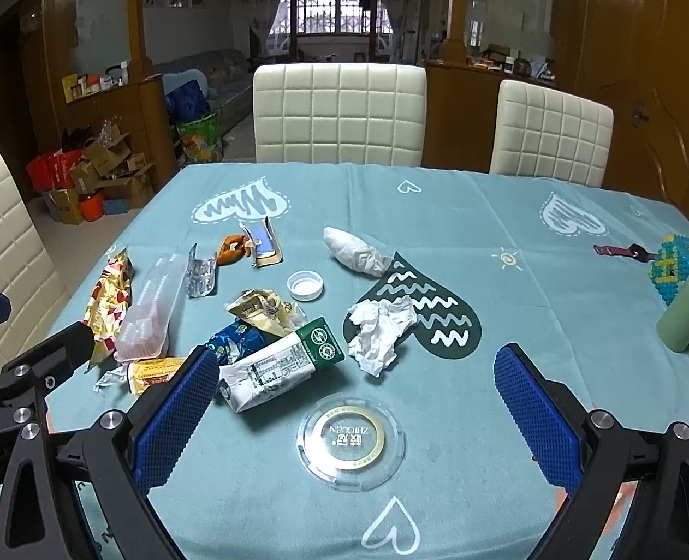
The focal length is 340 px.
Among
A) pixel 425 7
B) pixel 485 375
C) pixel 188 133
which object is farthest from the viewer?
pixel 425 7

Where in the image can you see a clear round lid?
(351, 437)

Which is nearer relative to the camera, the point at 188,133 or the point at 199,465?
the point at 199,465

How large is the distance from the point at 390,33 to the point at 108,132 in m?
4.80

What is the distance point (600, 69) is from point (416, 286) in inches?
74.97

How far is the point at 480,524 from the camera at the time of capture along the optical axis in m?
0.20

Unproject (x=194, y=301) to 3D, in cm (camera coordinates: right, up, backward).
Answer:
(-17.9, -2.7, -37.4)

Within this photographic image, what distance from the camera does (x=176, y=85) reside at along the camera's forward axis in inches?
86.95

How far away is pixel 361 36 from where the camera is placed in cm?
466.0

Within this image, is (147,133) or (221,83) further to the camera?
(221,83)

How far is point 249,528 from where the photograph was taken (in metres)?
0.20

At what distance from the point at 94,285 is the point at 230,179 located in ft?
1.10

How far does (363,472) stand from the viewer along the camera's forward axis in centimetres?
23.6

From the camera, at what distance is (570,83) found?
4.774 ft

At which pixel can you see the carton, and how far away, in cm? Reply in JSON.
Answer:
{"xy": [280, 369], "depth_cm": 25.6}

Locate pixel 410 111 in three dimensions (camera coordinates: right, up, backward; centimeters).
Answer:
(14.5, 37.2, -67.1)

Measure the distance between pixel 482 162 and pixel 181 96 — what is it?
239.6 centimetres

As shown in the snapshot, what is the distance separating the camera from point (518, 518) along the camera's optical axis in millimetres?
193

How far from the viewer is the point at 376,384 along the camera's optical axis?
0.30 metres
